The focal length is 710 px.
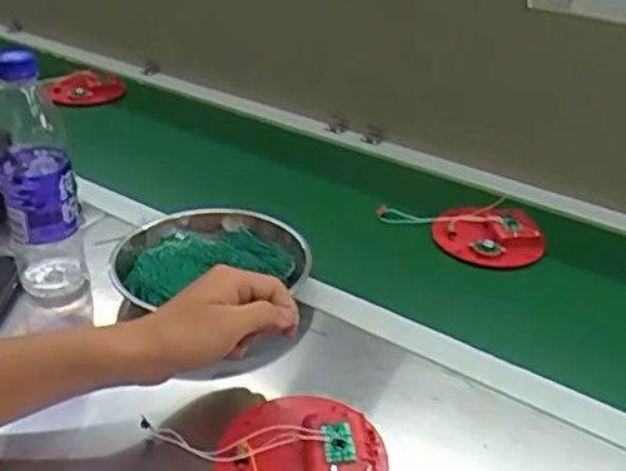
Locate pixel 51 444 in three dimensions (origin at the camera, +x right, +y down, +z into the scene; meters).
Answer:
(-0.202, 0.161, 0.553)

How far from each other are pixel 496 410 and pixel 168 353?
0.271 metres

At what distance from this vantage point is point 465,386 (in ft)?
2.000

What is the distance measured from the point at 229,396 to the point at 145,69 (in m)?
0.891

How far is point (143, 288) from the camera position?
68.2 centimetres

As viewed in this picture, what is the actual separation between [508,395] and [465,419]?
5.1 centimetres

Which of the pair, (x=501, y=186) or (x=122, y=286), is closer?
(x=122, y=286)

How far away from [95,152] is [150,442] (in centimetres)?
72.1

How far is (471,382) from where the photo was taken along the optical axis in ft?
2.015

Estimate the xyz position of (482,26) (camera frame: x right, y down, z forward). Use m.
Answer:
(0.250, -0.307, 1.048)

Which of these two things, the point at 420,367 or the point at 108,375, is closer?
the point at 108,375

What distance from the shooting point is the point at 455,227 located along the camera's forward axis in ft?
2.694

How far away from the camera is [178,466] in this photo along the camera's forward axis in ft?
1.689

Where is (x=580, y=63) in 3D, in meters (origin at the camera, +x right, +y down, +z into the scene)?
(0.367, -0.236, 0.978)

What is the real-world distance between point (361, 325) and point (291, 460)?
0.196 metres

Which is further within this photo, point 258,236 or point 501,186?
point 501,186

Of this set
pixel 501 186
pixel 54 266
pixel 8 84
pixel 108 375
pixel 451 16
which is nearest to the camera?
pixel 108 375

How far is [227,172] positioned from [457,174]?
348 mm

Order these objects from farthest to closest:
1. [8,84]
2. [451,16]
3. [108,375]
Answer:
[451,16] > [8,84] > [108,375]

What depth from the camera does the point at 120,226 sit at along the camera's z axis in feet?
2.712

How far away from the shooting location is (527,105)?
114.3cm

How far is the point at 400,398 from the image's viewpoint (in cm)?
59.1

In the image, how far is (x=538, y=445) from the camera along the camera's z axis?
1.816 ft
